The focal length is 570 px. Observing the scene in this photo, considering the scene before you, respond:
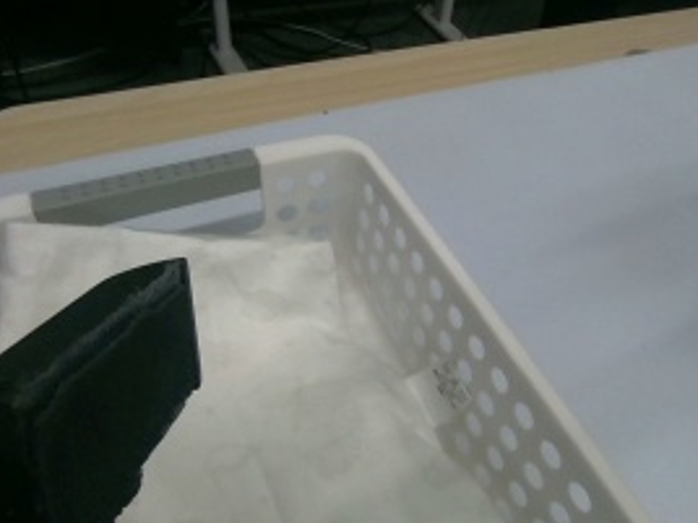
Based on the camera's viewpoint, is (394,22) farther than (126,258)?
Yes

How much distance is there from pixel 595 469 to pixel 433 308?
83mm

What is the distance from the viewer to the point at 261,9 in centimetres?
187.8

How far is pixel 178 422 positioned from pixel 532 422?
123 mm

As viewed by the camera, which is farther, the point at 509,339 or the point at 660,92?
the point at 660,92

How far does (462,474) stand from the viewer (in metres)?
0.198

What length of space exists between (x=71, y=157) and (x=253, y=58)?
1.417 m

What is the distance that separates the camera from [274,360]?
0.786 ft

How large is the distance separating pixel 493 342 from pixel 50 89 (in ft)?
5.372

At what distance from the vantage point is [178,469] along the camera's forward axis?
199mm

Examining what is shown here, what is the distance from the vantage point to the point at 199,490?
0.642ft

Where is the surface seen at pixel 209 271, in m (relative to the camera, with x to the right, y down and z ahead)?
(-0.055, 0.004, 0.238)

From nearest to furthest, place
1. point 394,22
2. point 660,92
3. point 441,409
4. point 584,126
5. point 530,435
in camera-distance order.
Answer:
point 530,435, point 441,409, point 584,126, point 660,92, point 394,22

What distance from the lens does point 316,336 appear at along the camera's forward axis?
0.252 m

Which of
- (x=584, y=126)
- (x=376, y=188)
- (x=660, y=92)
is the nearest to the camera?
(x=376, y=188)

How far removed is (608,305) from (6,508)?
28.4 cm

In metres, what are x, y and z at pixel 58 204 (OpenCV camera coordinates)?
(-0.102, -0.021, 0.214)

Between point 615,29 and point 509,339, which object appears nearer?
point 509,339

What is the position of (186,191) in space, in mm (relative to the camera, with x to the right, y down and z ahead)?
(-62, -27, 228)

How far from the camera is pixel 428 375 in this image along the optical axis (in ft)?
0.719

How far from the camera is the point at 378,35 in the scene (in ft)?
5.977

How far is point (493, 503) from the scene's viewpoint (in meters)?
0.206

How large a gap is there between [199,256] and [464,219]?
0.514 ft
